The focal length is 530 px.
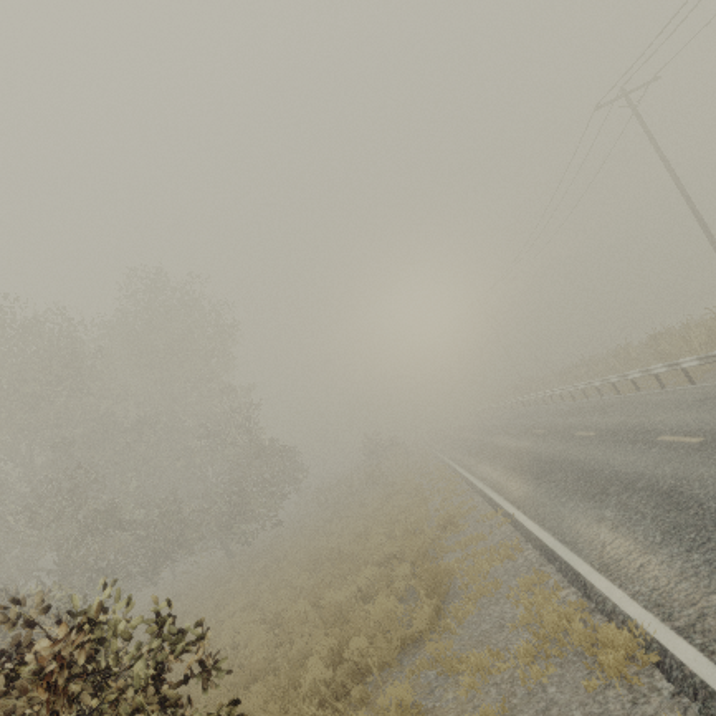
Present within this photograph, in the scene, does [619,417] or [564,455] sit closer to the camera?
[564,455]

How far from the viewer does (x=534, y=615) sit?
25.2 feet

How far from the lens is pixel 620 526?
8.72 m

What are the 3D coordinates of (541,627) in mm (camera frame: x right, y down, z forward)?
(2320, 3450, 7178)

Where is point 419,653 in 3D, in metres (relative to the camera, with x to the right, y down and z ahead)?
(0.87, 4.40, 8.20)

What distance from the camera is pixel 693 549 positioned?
271 inches

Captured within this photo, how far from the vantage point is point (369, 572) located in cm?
1255

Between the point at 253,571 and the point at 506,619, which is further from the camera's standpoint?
the point at 253,571

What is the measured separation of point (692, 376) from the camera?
20.1 meters

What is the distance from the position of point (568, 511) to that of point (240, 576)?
17.1 metres

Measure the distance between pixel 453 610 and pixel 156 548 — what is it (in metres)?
20.4

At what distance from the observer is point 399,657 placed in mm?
8423

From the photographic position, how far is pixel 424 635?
8.52 meters

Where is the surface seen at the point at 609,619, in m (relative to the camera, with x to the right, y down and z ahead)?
(2.91, 3.04, 6.60)

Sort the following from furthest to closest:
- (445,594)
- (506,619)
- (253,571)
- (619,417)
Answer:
(253,571) > (619,417) > (445,594) > (506,619)

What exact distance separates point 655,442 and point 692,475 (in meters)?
3.31

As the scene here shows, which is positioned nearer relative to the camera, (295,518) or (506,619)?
(506,619)

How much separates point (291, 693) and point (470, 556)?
4946mm

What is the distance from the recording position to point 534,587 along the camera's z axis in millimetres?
8325

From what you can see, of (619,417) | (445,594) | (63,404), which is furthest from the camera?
(63,404)
